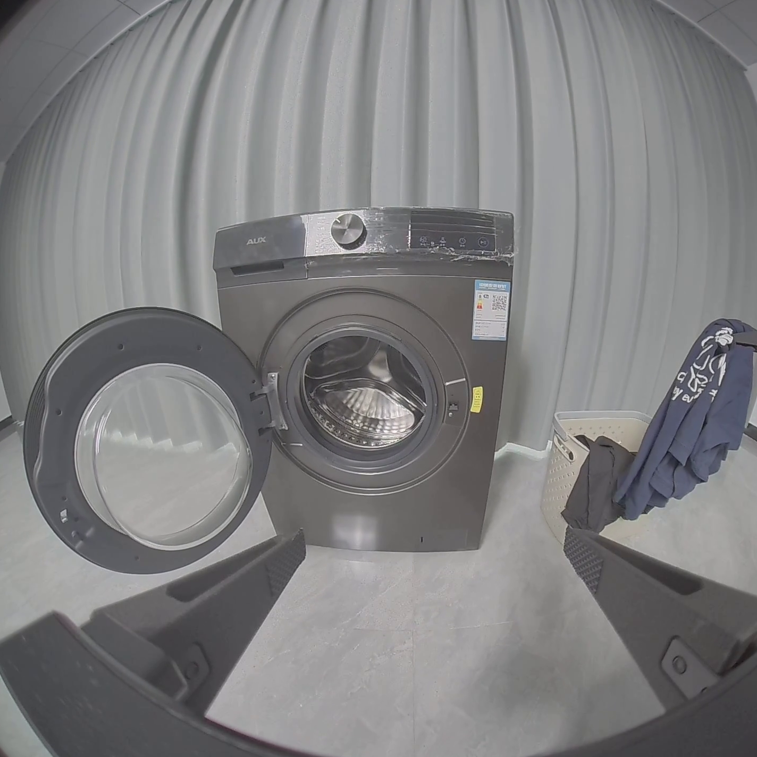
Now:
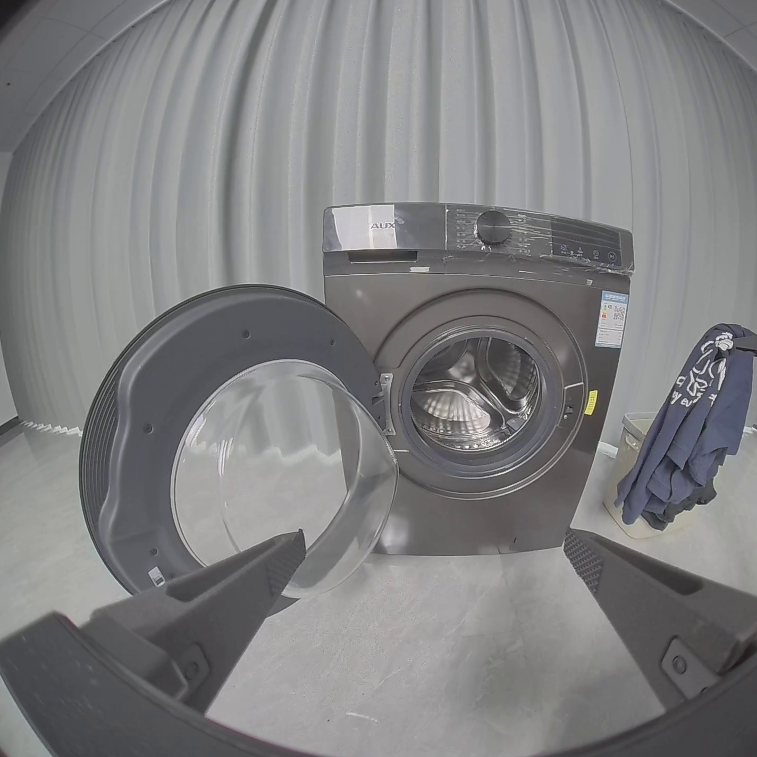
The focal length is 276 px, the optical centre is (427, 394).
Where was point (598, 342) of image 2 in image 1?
[476, 335]
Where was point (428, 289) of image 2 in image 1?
[297, 294]
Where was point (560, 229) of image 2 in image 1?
[421, 221]
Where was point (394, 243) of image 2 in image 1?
[264, 255]
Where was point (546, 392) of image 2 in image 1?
[427, 388]
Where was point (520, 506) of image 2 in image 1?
[419, 504]
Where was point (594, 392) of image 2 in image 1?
[478, 388]
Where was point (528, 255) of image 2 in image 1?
[384, 252]
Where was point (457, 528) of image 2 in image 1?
[361, 522]
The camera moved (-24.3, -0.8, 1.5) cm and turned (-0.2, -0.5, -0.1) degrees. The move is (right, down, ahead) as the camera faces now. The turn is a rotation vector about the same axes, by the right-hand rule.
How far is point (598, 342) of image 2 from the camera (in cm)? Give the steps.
In image 1: (476, 335)
Lens distortion: too large to triangulate
Depth ≈ 49.1 cm
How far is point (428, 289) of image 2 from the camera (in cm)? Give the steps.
In image 1: (297, 294)
Lens distortion: too large to triangulate
Depth ≈ 46.1 cm
